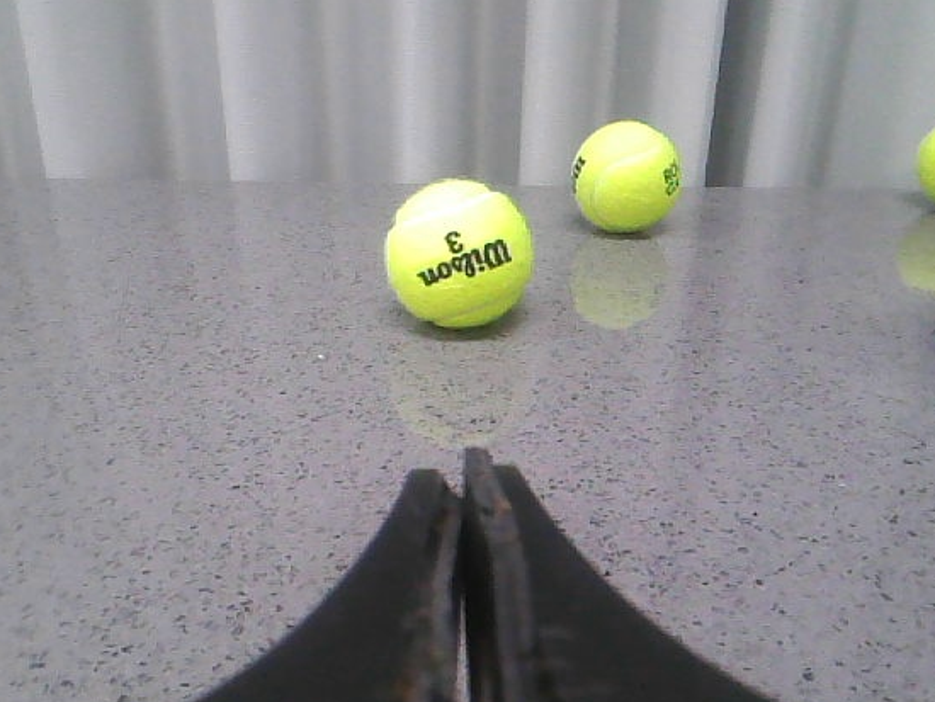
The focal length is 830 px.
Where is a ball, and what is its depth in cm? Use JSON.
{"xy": [624, 170], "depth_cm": 48.9}
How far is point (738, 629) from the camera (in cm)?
21.6
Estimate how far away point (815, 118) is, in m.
0.651
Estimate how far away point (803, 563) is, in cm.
23.9
